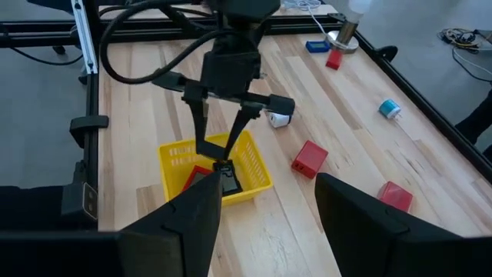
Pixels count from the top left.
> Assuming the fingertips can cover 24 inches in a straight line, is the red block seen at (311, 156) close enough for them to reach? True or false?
True.
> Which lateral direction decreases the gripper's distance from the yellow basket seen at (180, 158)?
Left.
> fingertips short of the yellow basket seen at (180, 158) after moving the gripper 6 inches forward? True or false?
True.
